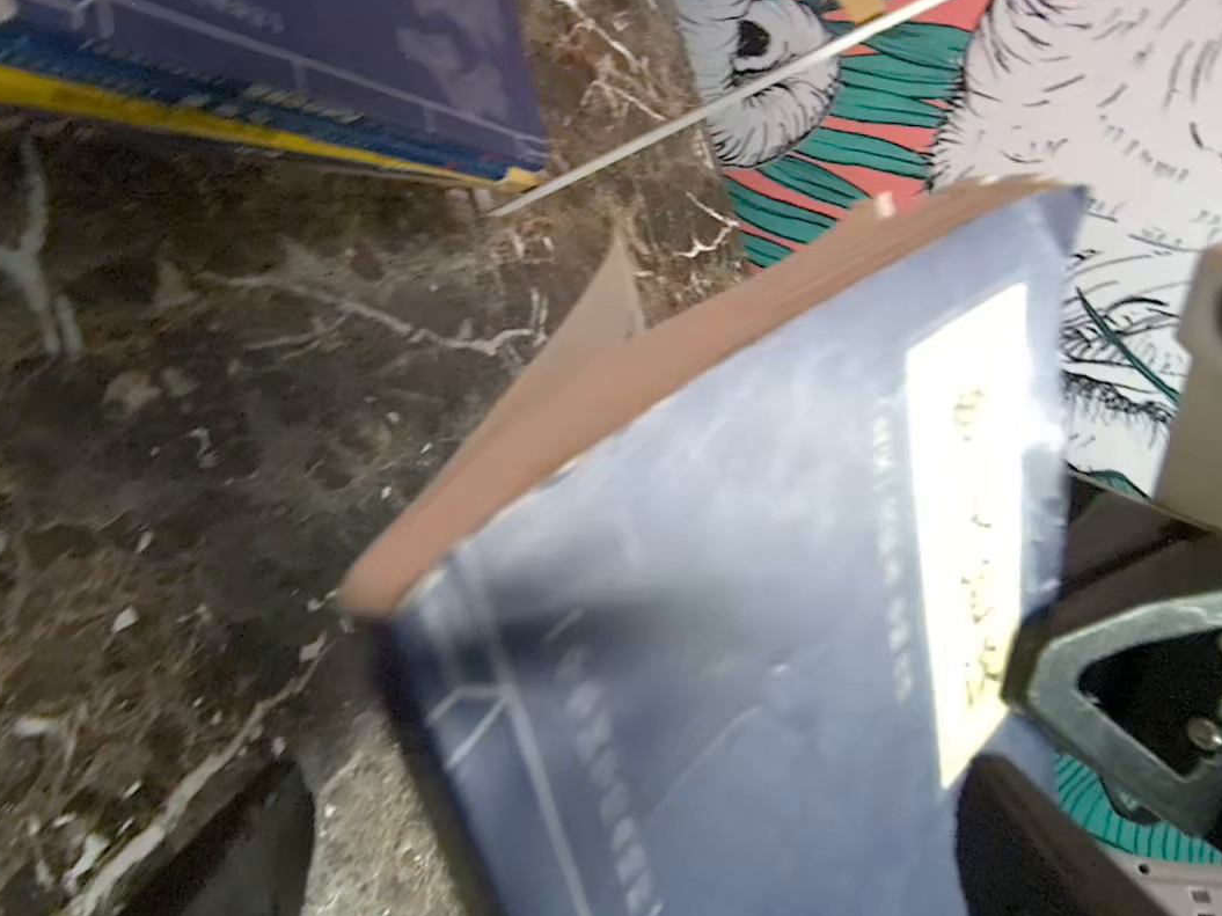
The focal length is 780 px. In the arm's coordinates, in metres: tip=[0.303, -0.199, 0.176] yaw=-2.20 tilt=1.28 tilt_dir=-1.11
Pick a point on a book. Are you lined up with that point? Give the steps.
Book: at (693, 599)
Where the gripper would land, going straight down: (598, 804)
Error right in the picture ≈ 0.001 m
Error up in the picture ≈ 0.021 m
Picture right, in the arm's axes = (cos(yaw), sin(yaw)) = (cos(-2.20), sin(-2.20)) = (-0.589, -0.808)
Picture up, in the arm's axes = (-sin(yaw), cos(yaw)) = (0.808, -0.589)
Move = error right * picture right + error up * picture up = 0.001 * (-0.589, -0.808) + 0.021 * (0.808, -0.589) = (0.016, -0.013) m
New position = tip + move = (0.303, -0.199) + (0.016, -0.013) = (0.319, -0.212) m
Distance to move = sqrt(0.016^2 + (-0.013)^2) = 0.021 m
Lined up (within 0.02 m)? 0.021 >= 0.02, so no
